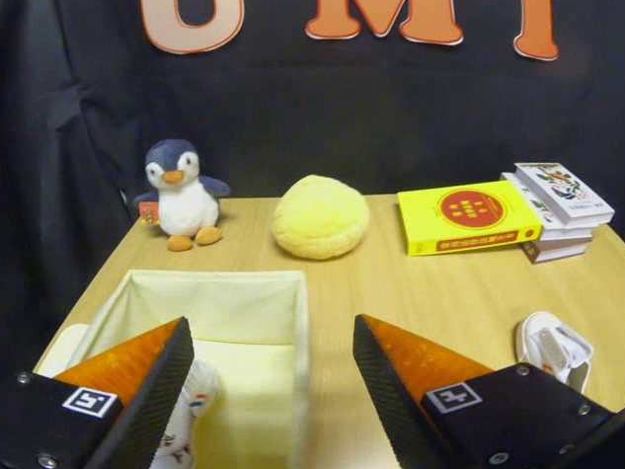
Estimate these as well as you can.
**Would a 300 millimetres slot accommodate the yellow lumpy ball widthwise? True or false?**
True.

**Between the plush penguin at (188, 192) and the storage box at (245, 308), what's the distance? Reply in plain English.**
Straight-line distance, the plush penguin at (188, 192) to the storage box at (245, 308): 320 millimetres.

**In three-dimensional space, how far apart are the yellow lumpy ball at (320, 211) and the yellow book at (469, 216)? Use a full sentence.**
Measured in 3D, the distance from the yellow lumpy ball at (320, 211) to the yellow book at (469, 216) is 298 millimetres.

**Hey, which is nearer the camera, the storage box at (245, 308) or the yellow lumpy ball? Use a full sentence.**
Between the storage box at (245, 308) and the yellow lumpy ball, the one more in the foreground is the storage box.

